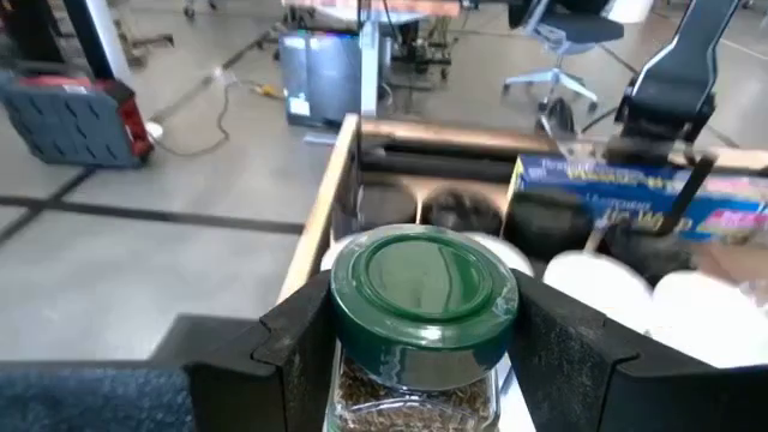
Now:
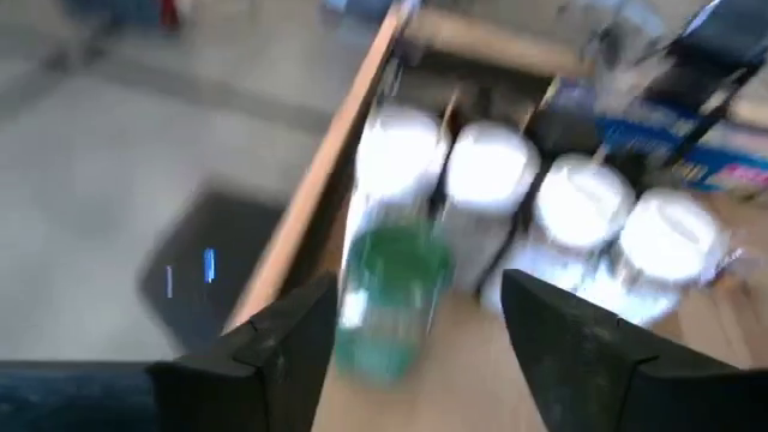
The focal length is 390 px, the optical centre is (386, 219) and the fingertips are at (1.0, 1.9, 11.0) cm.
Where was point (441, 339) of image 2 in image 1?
out of view
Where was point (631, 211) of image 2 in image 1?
[648, 304]
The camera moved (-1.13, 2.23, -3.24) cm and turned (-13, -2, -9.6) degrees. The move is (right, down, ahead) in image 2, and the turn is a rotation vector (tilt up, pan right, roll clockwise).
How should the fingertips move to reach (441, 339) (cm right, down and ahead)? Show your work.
In image 1: out of view, so can't triangulate
Depth ~ 25.0 cm
Right of the camera = (x - centre x) * depth / focal length = (441 - 386) * 25.0 / 390 = 3.5 cm
Down from the camera = (y - centre y) * depth / focal length = (339 - 219) * 25.0 / 390 = 7.7 cm
From the fingertips = (right, down, depth) - fingertips = (3.5, 7.7, 25.0) - (1.0, 1.9, 11.0) = (2.5, 5.8, 14.0) cm
Would closing now pinch that exact spot? no
